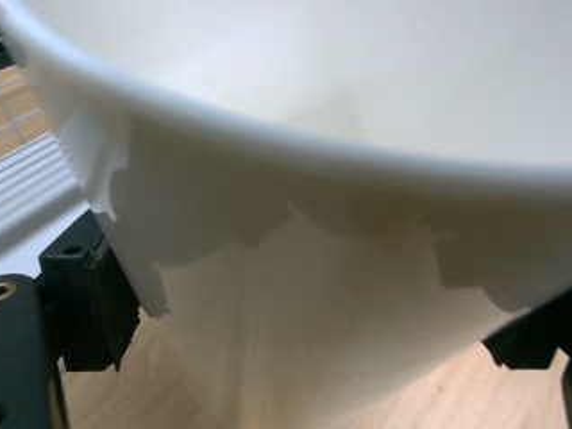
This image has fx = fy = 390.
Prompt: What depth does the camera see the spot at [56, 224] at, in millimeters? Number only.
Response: 229

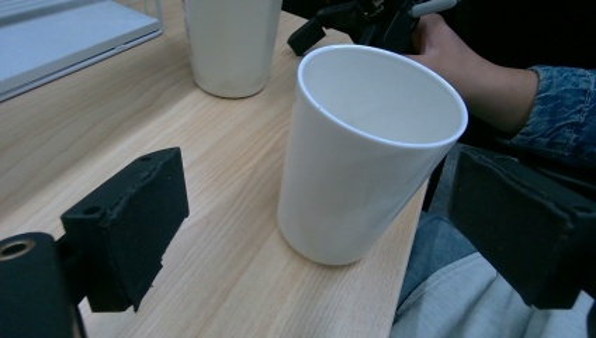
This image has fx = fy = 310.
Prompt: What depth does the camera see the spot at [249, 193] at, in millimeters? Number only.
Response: 207

